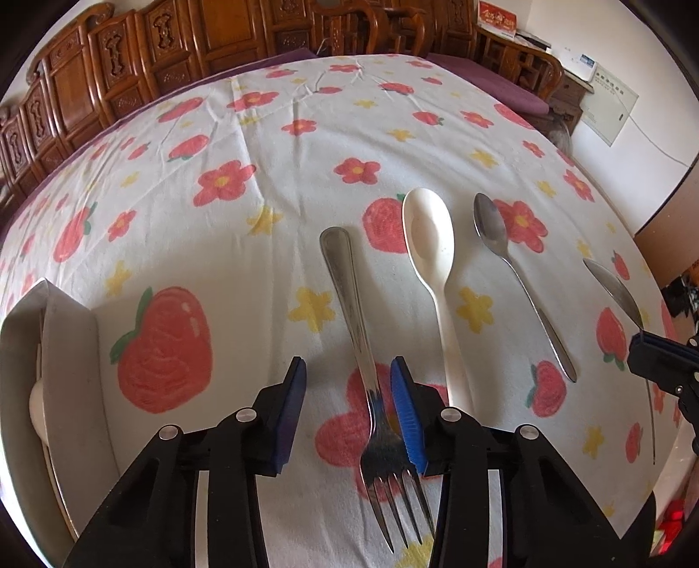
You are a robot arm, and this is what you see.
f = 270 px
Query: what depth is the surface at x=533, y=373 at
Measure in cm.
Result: 12.7
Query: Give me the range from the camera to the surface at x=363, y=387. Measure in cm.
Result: 12.5
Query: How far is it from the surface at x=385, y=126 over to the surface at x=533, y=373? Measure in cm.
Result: 24.8
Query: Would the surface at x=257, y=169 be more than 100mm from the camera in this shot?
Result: yep
